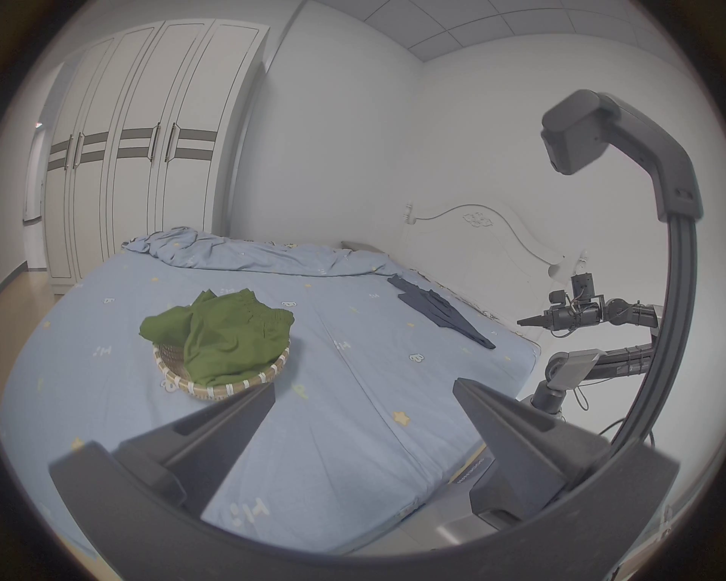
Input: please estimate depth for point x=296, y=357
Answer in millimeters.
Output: Approximately 435 millimeters.
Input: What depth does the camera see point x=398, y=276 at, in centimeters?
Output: 131.4 centimeters, roughly.
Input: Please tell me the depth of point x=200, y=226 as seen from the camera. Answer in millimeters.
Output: Approximately 989 millimeters.
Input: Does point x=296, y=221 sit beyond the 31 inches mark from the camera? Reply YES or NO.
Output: YES
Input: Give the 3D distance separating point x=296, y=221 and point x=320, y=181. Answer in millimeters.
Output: Around 445 millimeters.
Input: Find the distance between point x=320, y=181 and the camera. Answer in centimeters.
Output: 168.8 centimeters.
